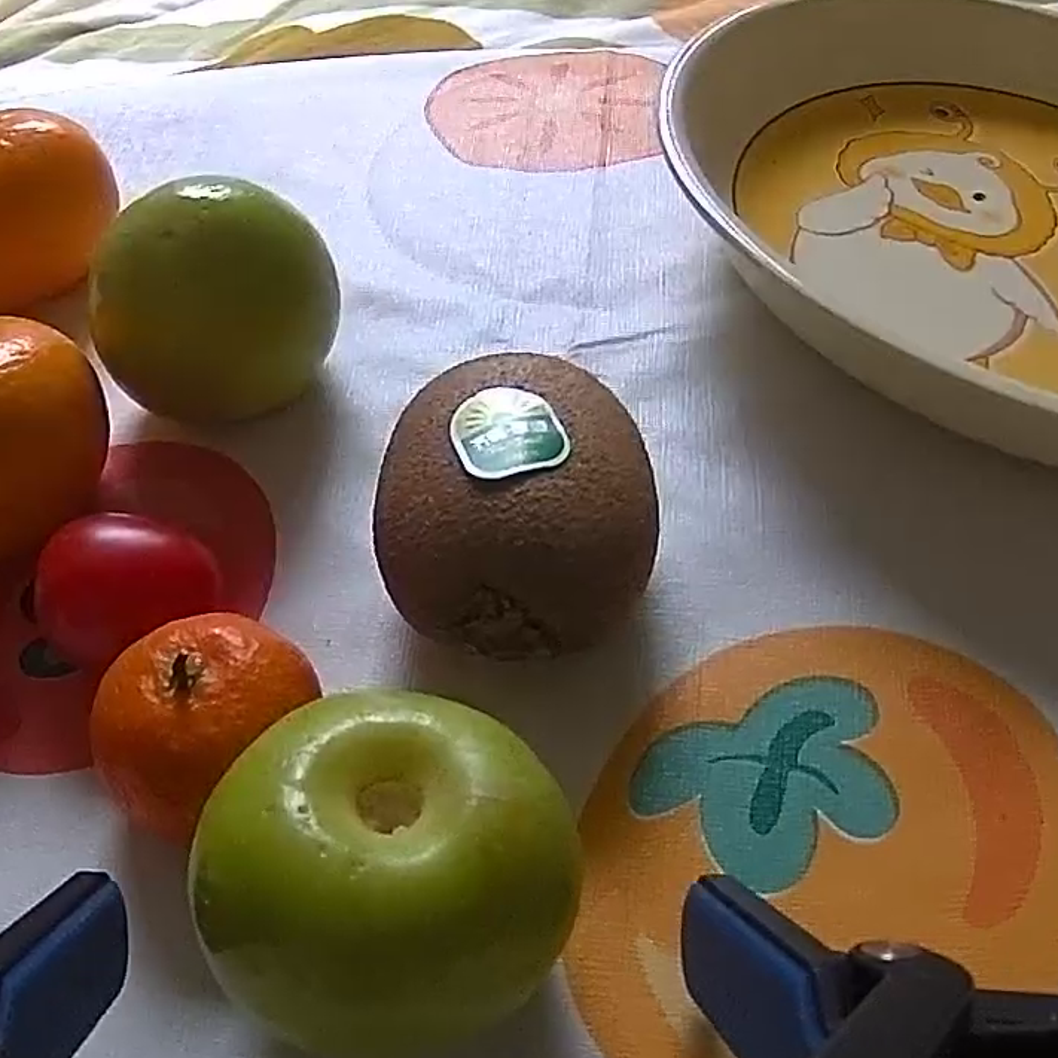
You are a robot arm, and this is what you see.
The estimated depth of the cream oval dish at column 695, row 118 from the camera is 24.6 centimeters.
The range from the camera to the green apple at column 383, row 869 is 11.7 centimeters.
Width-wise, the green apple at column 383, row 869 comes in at 4.6 centimeters.
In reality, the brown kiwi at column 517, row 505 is 4.8 centimeters wide.
